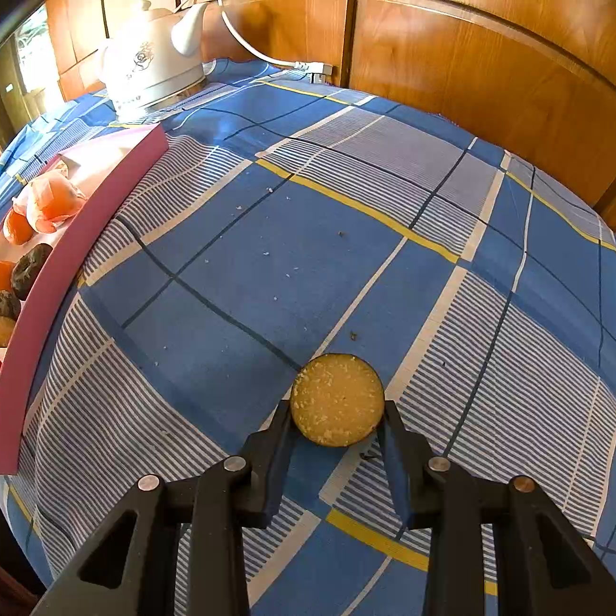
toward the cut fruit at (338, 392), the camera-relative depth direction for the blue checked cloth at (301, 217): closer
In image terms, the vertical direction the blue checked cloth at (301, 217) must move to reach the cut fruit at (338, 392) is down.
